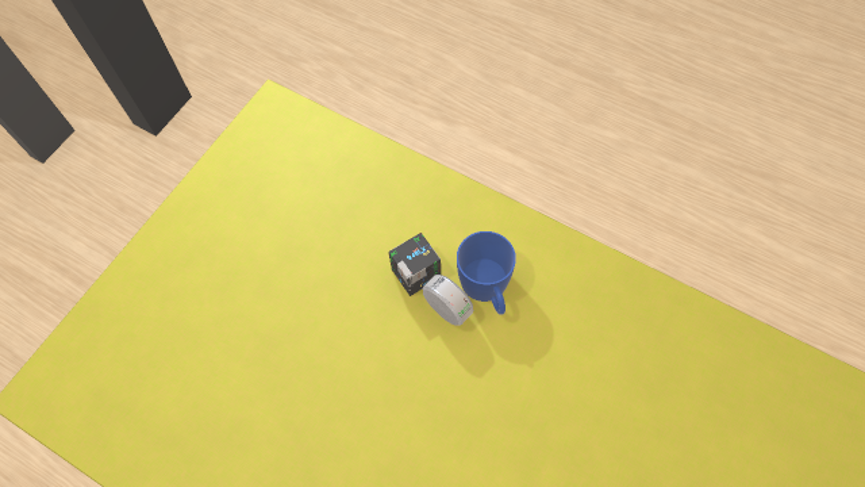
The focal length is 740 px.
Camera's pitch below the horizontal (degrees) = 64
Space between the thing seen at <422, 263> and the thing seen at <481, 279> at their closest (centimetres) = 2.5
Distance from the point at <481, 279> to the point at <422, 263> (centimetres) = 11.9
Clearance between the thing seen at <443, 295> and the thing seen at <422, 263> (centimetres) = 1.0
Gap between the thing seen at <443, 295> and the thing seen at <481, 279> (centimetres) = 1.6
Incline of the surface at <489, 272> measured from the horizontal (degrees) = 0
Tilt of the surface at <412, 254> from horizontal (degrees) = 0
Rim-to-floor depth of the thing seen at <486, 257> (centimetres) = 8.5
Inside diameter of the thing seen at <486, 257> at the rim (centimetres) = 8.7
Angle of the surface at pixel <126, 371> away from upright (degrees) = 90
